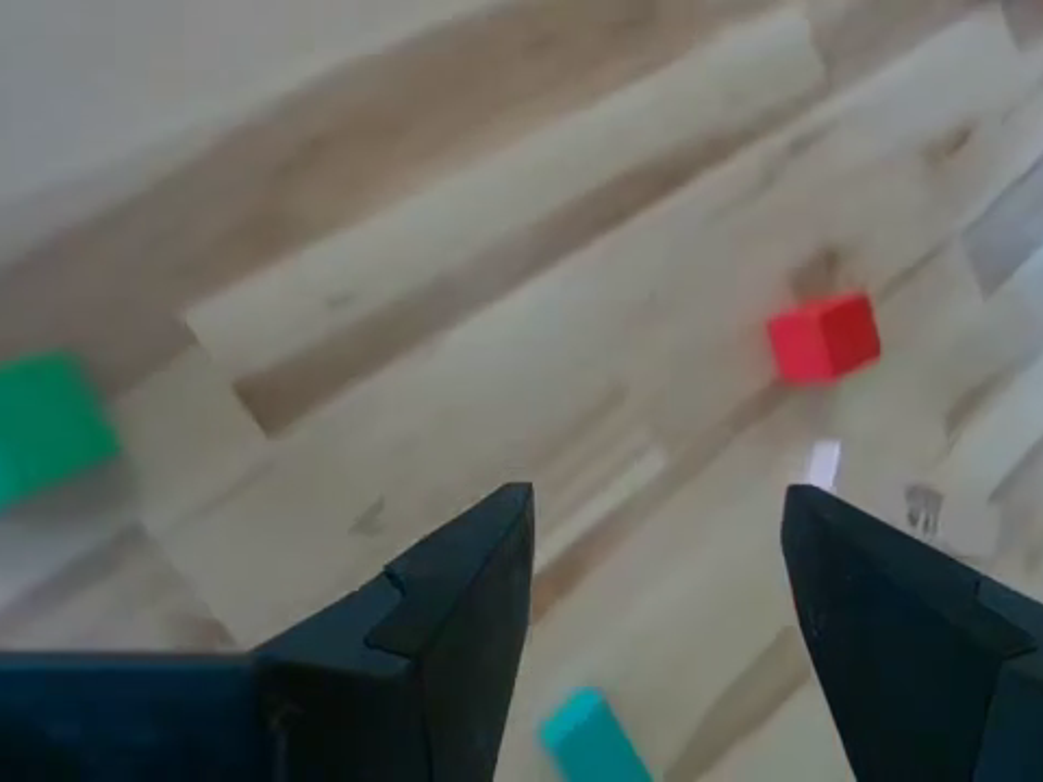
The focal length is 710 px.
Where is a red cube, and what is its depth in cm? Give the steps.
Pixel: (824, 337)
Opposite edges: (772, 349), (877, 330)
Apparent size = sqrt((877 - 772)^2 + (349 - 330)^2) = 107 px
Real size ≈ 4.3 cm
Distance = focal length * real size / apparent size = 710 * 4.3 / 107 = 28.5 cm
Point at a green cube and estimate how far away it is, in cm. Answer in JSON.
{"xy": [5, 435], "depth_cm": 16.9}
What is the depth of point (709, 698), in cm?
28.8
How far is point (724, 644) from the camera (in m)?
0.292
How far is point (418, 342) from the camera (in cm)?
23.3
